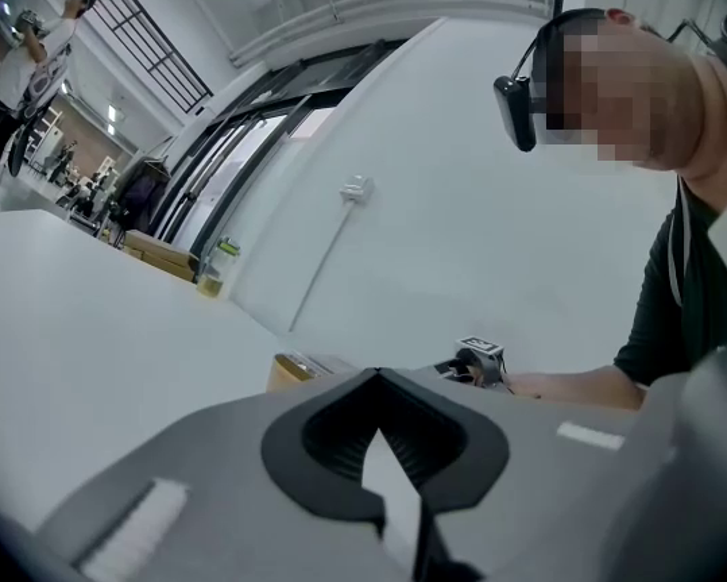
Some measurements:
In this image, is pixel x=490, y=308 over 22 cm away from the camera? yes
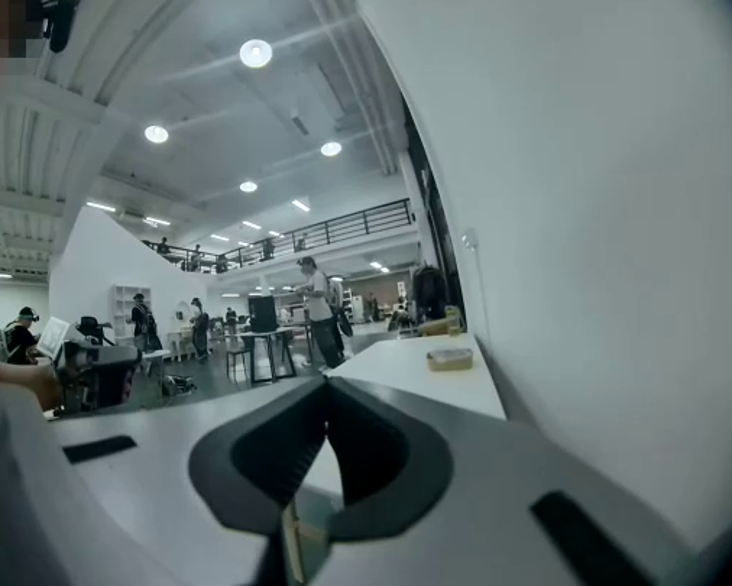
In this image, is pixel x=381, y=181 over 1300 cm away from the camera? no
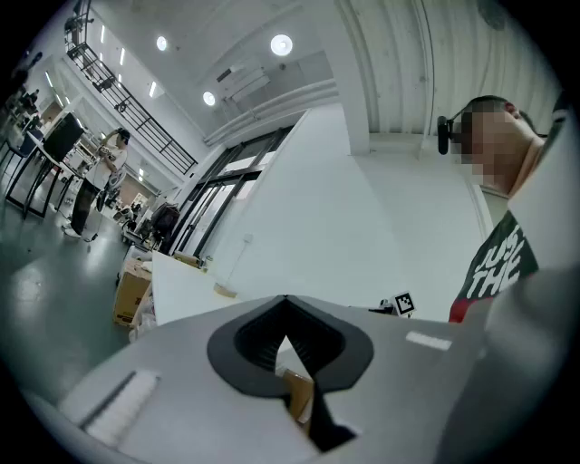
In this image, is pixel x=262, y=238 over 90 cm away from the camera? yes
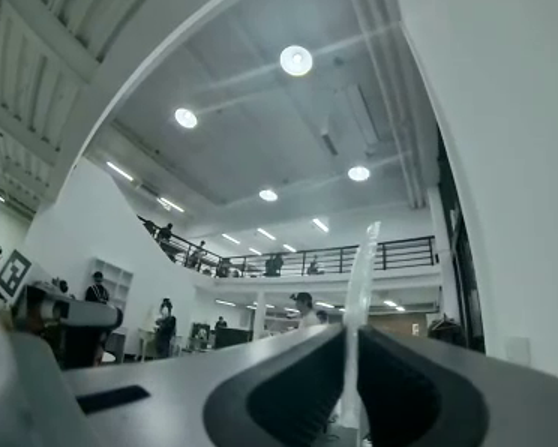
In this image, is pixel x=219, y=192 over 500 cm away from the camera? yes
